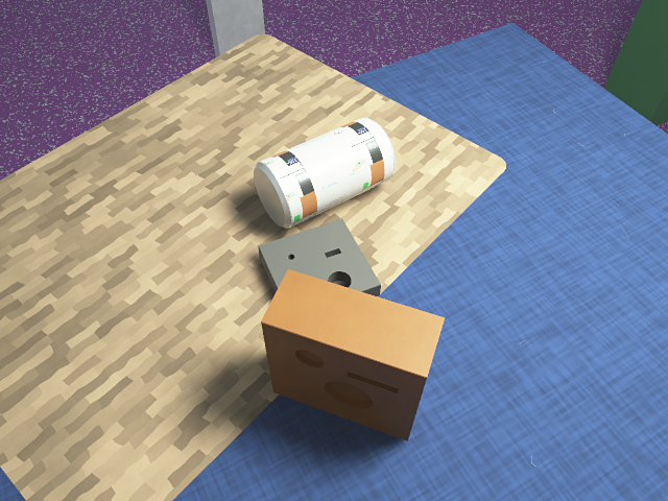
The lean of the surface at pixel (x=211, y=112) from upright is 90°.
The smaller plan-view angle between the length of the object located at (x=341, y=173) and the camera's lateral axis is 33°.
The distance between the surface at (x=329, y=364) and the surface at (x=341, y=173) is 20.4 cm.
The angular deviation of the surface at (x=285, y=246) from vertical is 90°.
